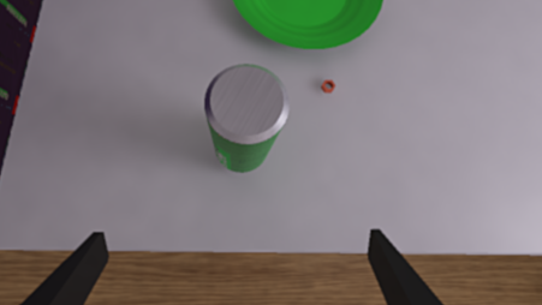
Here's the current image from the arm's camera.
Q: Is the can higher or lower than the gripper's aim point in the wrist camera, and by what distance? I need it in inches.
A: The can is 0.6 inches up.
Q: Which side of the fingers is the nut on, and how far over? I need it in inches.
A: 3.4 inches right, more or less.
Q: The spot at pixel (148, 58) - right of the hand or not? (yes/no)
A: no
